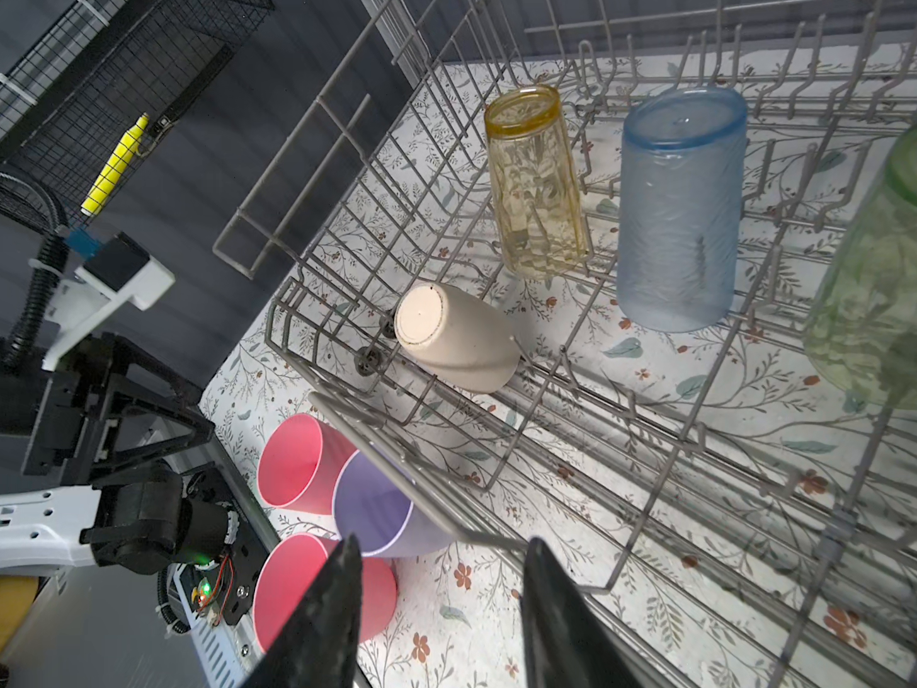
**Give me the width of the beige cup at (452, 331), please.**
That'd be about 6.6 cm.

